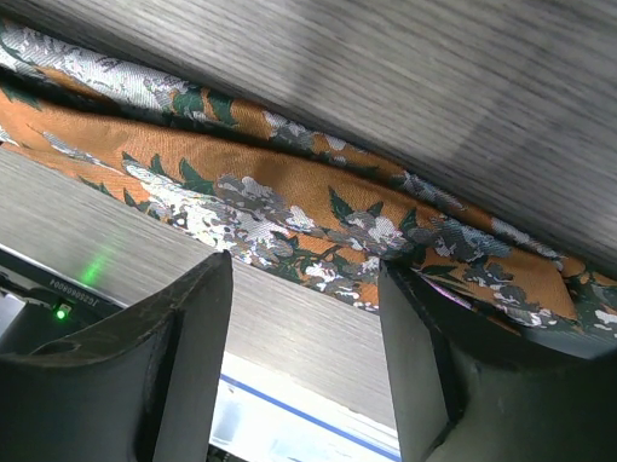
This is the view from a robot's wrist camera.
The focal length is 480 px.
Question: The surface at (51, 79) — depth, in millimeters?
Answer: 122 mm, roughly.

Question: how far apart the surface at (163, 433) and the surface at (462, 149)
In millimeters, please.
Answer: Roughly 82 mm.

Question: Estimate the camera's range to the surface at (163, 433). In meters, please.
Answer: Estimated at 0.083 m.

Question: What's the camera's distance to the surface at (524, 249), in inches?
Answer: Roughly 4.5 in.

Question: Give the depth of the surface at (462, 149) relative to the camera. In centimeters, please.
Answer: Its depth is about 10.3 cm.

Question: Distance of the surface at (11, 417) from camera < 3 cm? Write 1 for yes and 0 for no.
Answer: 0

